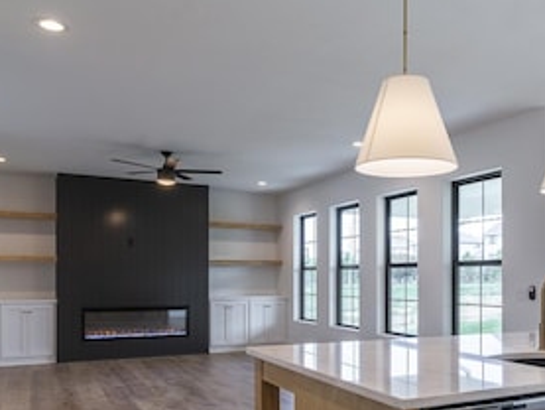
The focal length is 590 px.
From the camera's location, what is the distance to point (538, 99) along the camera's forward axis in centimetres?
451

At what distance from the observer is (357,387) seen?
1.61 metres

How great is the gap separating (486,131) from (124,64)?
3.11 meters

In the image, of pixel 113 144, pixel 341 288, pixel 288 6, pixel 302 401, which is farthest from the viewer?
pixel 341 288

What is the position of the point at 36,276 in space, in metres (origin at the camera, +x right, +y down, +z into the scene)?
(-3.25, 1.07, 8.73)

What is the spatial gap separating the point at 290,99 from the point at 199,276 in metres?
4.72

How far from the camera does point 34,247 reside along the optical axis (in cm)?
875

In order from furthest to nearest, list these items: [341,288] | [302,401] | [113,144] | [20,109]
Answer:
[341,288] → [113,144] → [20,109] → [302,401]

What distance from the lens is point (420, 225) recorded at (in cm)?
612

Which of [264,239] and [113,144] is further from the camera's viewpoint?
[264,239]

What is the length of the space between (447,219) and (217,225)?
451cm

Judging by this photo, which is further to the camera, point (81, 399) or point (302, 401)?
point (81, 399)

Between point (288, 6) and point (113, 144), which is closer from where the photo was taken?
point (288, 6)

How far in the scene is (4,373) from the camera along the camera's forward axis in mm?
7447

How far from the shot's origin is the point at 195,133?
6158 millimetres

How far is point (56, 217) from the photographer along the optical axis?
8480 millimetres

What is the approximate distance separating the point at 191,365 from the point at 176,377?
0.91m

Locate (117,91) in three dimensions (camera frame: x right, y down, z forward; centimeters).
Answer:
(-115, -83, 488)

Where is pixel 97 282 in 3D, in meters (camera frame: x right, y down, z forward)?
(-2.36, 1.12, 8.45)

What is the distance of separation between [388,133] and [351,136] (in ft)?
12.5

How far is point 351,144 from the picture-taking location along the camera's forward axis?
637 centimetres

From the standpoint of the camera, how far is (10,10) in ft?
11.6

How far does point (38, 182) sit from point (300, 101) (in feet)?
17.2
